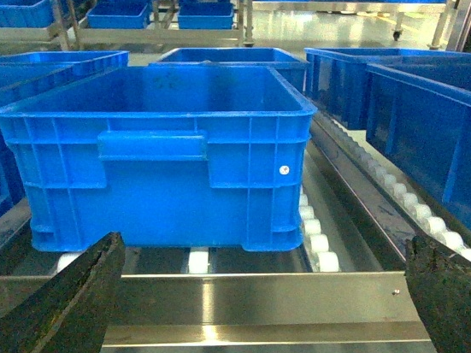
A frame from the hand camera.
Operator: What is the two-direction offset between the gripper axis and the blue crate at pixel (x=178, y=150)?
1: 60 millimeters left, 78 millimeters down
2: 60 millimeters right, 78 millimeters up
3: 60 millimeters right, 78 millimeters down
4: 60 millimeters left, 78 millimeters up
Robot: 1
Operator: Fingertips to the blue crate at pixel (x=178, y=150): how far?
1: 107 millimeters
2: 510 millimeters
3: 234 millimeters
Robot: 3
